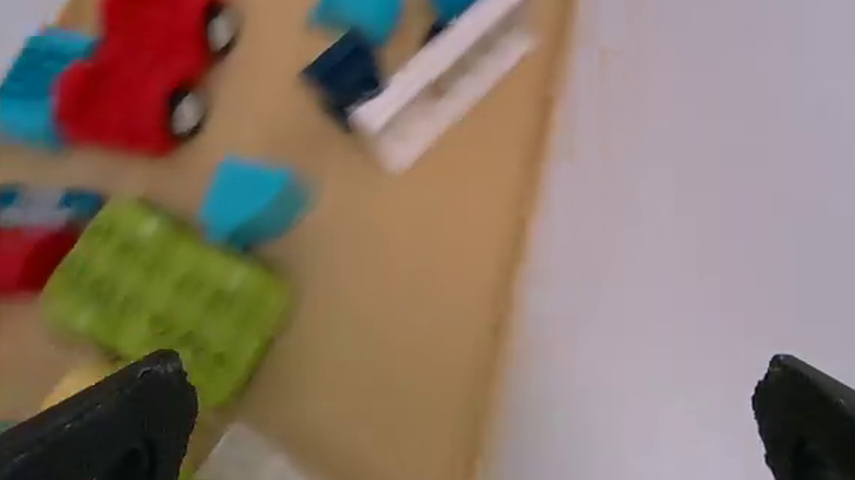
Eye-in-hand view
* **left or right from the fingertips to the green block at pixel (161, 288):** left
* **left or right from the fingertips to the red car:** left
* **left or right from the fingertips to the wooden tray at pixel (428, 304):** left
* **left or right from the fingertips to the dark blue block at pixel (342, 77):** left
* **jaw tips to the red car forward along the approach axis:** 204 millimeters
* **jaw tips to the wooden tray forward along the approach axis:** 132 millimeters
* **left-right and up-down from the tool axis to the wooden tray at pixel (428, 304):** 18 millimeters to the left / 89 millimeters down
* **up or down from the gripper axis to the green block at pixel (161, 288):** down
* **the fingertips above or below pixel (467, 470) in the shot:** above
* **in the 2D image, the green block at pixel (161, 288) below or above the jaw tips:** above
